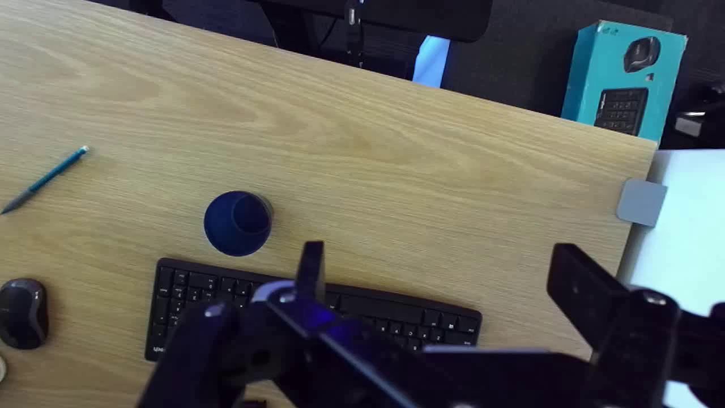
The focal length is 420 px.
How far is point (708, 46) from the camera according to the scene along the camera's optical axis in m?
1.080

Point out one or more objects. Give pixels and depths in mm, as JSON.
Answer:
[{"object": "cup", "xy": [238, 224], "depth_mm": 540}]

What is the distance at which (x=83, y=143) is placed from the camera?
532 millimetres

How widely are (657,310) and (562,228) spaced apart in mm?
515

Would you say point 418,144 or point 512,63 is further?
point 512,63

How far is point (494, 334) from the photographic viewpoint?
0.599 m

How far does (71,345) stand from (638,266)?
2.595 feet

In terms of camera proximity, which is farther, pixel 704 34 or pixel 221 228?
pixel 704 34

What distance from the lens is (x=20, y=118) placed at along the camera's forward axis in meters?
0.524

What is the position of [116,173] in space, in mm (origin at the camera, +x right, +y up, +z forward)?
(-319, 42, 539)

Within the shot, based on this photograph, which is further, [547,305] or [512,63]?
[512,63]

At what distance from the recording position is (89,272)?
557 millimetres

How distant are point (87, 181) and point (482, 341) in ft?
1.904

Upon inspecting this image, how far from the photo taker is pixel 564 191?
0.577m

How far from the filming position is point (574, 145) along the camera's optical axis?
22.39 inches

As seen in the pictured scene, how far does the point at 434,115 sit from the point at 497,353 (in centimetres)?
48.4

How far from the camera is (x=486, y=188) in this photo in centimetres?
57.0

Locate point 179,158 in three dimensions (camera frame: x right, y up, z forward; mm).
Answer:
(-237, 62, 541)
